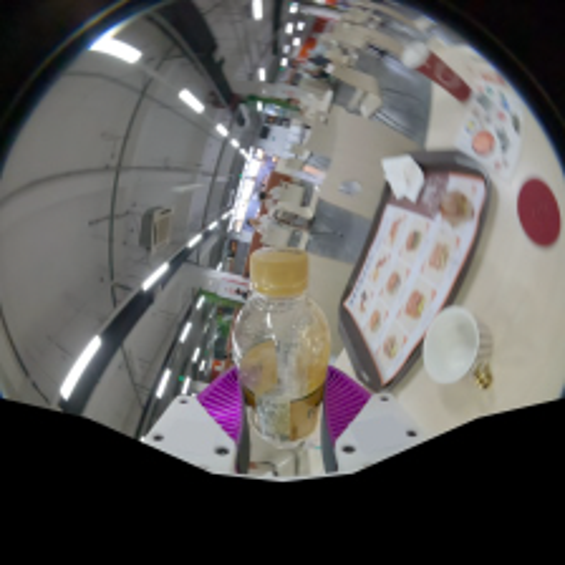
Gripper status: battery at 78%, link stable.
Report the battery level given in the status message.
The battery level is 78%.
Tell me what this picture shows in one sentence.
A gripper with purple ridged fingers holds a clear plastic bottle with a yellowish cap in a large indoor eating area, beside a table with a tray, a white cup and a red disc.
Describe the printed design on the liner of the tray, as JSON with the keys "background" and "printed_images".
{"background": "white", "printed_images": "pictures of food"}
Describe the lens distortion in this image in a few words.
Strong circular fisheye distortion
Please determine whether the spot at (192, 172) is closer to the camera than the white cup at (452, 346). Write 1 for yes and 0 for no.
0
